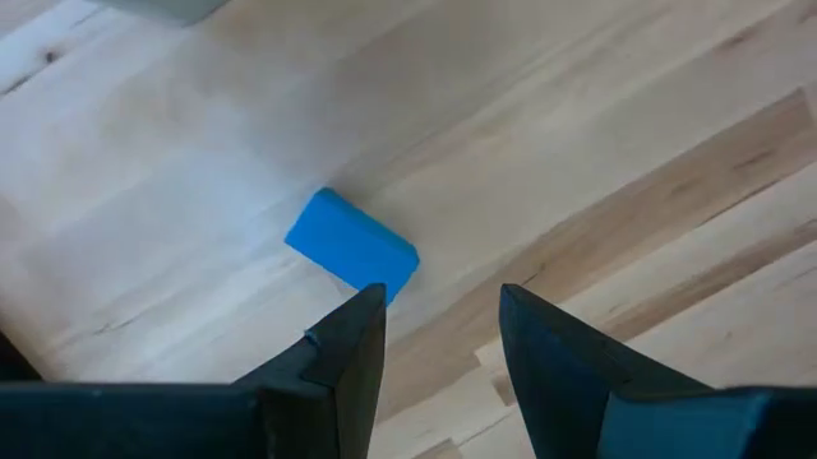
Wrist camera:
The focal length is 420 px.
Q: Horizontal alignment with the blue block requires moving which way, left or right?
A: left
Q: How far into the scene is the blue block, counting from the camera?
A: approximately 19.3 cm
